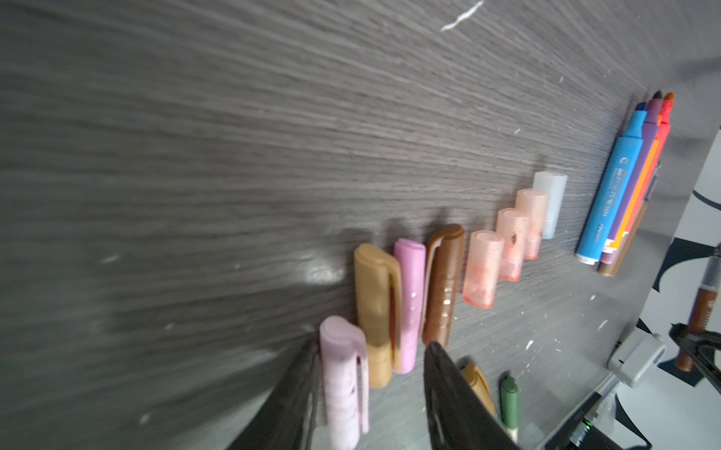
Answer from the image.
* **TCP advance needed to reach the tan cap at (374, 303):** 7mm
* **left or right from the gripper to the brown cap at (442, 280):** Right
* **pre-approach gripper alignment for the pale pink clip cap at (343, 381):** Left 9mm / down 5mm
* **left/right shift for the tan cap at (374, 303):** Right 3mm
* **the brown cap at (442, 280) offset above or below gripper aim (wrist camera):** Up 13mm
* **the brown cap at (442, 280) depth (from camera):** 111mm
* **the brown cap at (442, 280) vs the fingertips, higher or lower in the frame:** Higher
